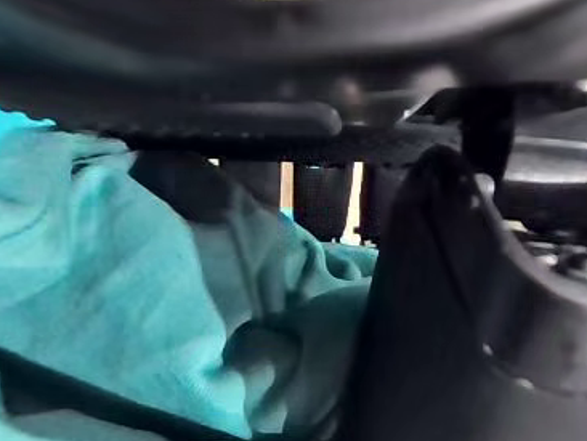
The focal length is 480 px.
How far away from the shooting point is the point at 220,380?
70mm

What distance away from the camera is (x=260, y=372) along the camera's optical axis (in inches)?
2.90

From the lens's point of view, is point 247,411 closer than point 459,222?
No

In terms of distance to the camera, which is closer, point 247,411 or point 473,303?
point 473,303

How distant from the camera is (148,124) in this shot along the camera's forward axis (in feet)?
0.21

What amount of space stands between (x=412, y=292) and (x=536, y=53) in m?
0.03

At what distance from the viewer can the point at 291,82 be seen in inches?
2.15

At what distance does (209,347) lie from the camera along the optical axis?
69 millimetres

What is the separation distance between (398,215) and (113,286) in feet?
0.14

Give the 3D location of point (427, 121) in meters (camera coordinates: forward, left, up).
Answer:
(0.065, -0.018, 0.013)

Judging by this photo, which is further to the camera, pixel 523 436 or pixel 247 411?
pixel 247 411

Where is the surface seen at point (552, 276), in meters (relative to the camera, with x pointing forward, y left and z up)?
(0.043, -0.023, -0.005)

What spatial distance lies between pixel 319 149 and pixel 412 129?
1.8 centimetres

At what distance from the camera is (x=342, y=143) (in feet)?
0.24

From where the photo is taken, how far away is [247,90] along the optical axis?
5.6cm

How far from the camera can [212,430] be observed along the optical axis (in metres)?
0.07

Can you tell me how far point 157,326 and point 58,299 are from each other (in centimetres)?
1.5

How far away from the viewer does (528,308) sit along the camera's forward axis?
43 mm

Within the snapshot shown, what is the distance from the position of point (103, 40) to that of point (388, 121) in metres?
0.03

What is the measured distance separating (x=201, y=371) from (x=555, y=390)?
0.149 ft

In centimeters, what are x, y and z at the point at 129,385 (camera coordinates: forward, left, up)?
(6.7, 2.4, -2.4)
